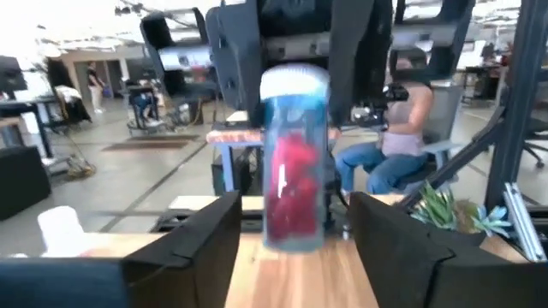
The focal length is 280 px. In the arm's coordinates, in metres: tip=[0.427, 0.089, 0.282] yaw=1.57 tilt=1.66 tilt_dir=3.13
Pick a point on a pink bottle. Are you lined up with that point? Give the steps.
Pink bottle: pixel (294, 158)
Spot straight below the gripper: (301, 204)
Error right in the picture ≈ -0.002 m
Error up in the picture ≈ -0.002 m
Picture right, in the arm's axes = (cos(yaw), sin(yaw)) = (cos(1.57), sin(1.57)) = (0.001, 1.000)
Picture up, in the arm's axes = (-sin(yaw), cos(yaw)) = (-1.000, 0.001)
Move = error right × picture right + error up × picture up = -0.002 × (0.001, 1.000) + (-0.002) × (-1.000, 0.001) = (0.002, -0.002) m
New position = tip + move = (0.427, 0.089) + (0.002, -0.002) = (0.429, 0.087) m
Length of the move = √(0.002² + (-0.002)²) = 0.003 m
Lined up (within 0.02 m)? 0.003 < 0.02, so yes
